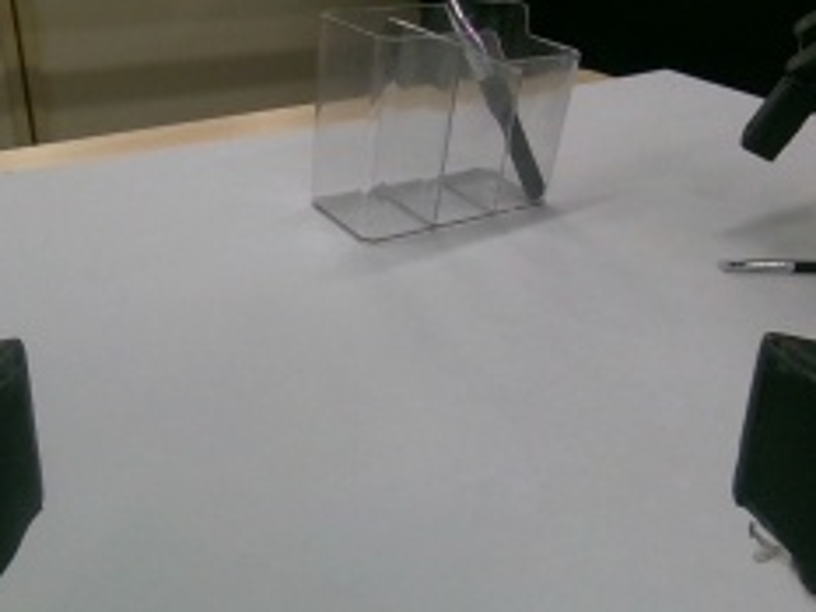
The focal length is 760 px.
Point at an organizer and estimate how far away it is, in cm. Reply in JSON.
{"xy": [443, 106], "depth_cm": 35.6}
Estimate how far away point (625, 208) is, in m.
0.435
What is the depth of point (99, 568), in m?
0.208
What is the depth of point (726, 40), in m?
1.097
